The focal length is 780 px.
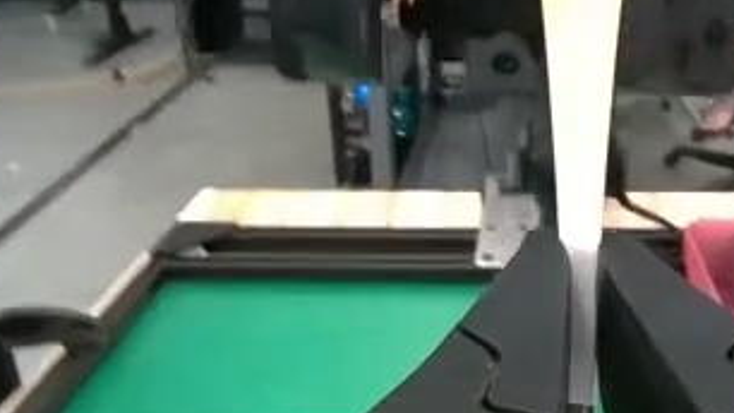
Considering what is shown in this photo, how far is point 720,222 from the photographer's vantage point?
610 mm

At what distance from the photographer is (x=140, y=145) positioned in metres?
3.27

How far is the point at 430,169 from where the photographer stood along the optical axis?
2410 mm

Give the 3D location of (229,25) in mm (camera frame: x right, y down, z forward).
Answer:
(-36, -49, 217)

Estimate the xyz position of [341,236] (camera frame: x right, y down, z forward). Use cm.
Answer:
(-2.0, 2.7, 75.7)

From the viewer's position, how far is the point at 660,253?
26.14 inches

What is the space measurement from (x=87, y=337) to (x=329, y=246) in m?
0.21

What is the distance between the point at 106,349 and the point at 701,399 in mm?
629

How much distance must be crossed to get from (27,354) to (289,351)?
196mm

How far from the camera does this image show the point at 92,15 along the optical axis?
515.8cm

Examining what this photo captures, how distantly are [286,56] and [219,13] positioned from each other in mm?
39

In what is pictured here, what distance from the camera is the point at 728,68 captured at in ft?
0.56

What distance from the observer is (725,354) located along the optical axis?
0.07 m

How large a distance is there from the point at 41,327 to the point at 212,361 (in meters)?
0.12

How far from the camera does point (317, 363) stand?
60.6 centimetres

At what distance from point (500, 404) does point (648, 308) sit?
2.4cm

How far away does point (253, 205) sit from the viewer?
838 mm

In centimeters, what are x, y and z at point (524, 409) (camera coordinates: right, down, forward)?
(1.2, 1.6, 6.1)
